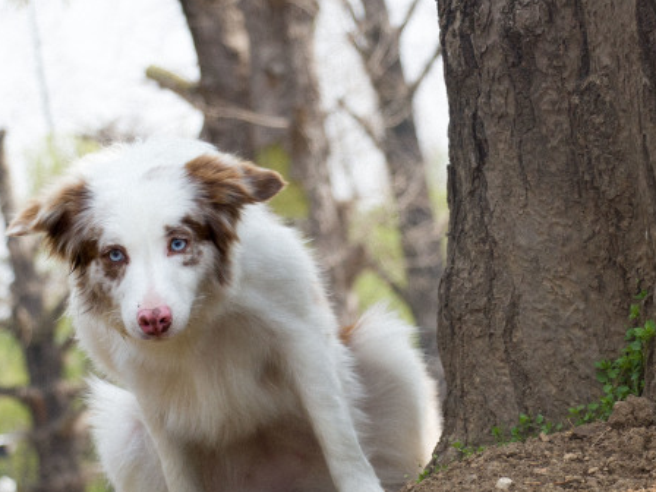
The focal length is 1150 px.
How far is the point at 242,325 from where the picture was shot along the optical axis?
477 centimetres

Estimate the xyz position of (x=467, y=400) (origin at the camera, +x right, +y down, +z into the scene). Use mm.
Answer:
(545, 608, 4563)

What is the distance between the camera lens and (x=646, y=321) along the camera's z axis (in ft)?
13.5

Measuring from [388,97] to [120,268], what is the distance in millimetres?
17456

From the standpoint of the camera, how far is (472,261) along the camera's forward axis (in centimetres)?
456

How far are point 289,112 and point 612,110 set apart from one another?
931 cm

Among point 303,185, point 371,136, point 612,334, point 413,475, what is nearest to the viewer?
point 612,334

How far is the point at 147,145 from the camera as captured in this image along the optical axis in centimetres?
495

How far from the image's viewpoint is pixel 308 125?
13.4m

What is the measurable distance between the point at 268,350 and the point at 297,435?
591mm

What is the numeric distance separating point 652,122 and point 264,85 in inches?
382

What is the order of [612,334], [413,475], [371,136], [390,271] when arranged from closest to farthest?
[612,334] → [413,475] → [371,136] → [390,271]

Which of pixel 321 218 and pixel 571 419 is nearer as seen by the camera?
pixel 571 419

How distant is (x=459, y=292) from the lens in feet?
15.1

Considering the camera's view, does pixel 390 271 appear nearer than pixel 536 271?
No

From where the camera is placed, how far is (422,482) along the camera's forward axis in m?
4.15

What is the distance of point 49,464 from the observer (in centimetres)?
2421

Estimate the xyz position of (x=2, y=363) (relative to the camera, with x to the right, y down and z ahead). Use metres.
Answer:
(-9.47, 3.41, 32.72)

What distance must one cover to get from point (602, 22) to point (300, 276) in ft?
5.16

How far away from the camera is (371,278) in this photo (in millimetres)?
34726

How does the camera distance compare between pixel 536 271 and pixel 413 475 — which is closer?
pixel 536 271

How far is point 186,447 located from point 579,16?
2.42 meters

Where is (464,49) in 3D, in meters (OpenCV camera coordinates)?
(0.52, -0.75, 4.55)
